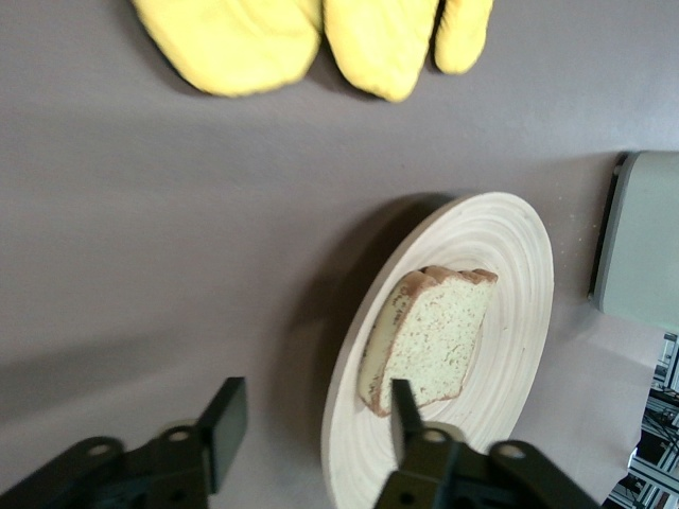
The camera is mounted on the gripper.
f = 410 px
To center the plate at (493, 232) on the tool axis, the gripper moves 13.4 centimeters right and 6.8 centimeters up.
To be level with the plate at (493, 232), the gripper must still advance 17.8 centimeters.
